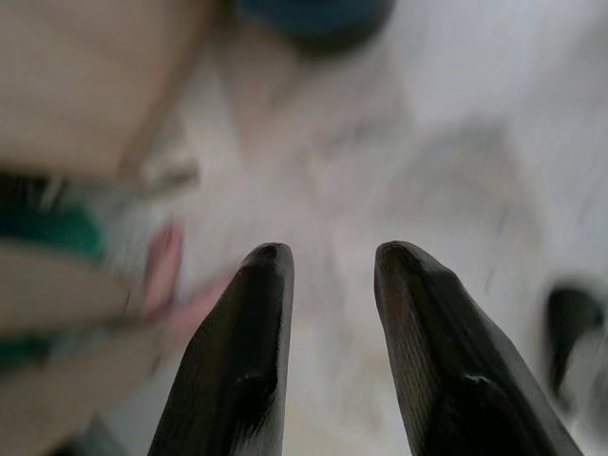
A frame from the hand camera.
The surface at (313, 85) or the surface at (128, 262): which one is farther away from the camera?
A: the surface at (128, 262)
B: the surface at (313, 85)
A: the surface at (128, 262)
How far does the surface at (247, 121) lie from the point of view of this shot?
A: 79.3 centimeters
B: 38.2 centimeters
C: 55.0 centimeters
A: 79.3 centimeters
what depth is the surface at (329, 331) at
A: 68.0 centimeters
B: 303.6 centimeters
C: 32.2 centimeters
D: 143.7 centimeters
A: 68.0 centimeters
What is the depth value of the surface at (158, 199)?
A: 83.8 centimeters
B: 118.6 centimeters
C: 167.9 centimeters
D: 59.2 centimeters
A: 83.8 centimeters
The surface at (313, 85) is how far from the surface at (329, 339)?
A: 93.7 centimeters
B: 48.6 centimeters
B: 48.6 centimeters
i need the depth for the surface at (457, 159)
A: 60.4 centimeters
B: 36.5 centimeters
A: 60.4 centimeters
